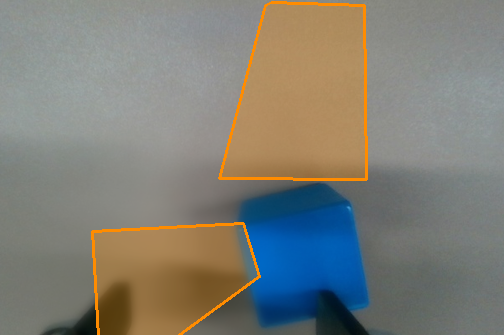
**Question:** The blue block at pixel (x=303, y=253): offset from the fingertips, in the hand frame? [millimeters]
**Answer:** 33 right, then 28 up, then 20 back

